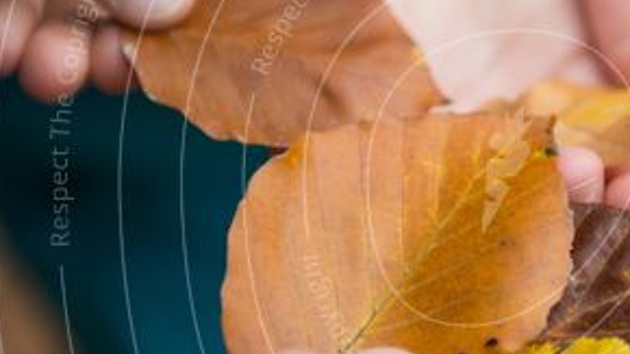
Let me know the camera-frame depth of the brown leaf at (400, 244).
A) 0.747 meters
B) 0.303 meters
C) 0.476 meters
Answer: C) 0.476 meters
